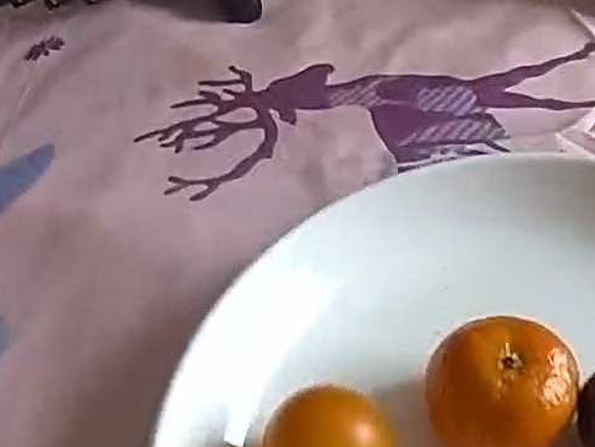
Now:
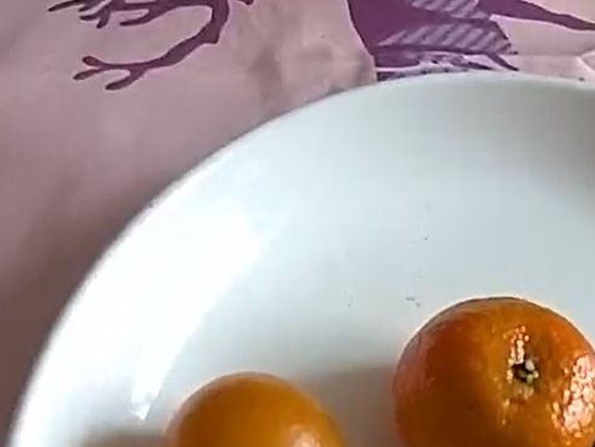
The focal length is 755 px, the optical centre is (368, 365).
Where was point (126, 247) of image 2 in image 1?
[225, 308]
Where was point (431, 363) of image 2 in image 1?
[446, 366]
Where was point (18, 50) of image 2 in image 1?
[115, 175]
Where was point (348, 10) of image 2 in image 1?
[372, 120]
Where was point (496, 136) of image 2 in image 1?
[489, 204]
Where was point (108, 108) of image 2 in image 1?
[194, 214]
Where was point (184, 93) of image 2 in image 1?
[251, 198]
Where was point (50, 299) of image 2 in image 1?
[168, 356]
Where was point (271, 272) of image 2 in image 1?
[330, 320]
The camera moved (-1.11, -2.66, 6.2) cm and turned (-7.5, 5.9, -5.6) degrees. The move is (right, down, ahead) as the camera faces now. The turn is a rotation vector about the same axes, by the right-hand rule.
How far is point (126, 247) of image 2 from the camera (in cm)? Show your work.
In image 1: (225, 308)
Lens distortion: too large to triangulate
Estimated depth ≈ 15.5 cm
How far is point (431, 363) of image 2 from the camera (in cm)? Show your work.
In image 1: (446, 366)
Lens distortion: small
Without the rotation = (446, 366) rotated by (7.5, -5.9, 5.6) degrees = (373, 271)
Disparity in y = 271 − 363 = -92 px
Pixels from centre = 271 − 365 = -94 px
Depth = (focal length × move down − pixels from centre × move ahead) / disparity = (755 × (-2.66) − (-94) × 6.2) / (-92) = (-2008.3 − (-582.8)) / (-92) = -1425.5 / (-92) = 15.5 cm
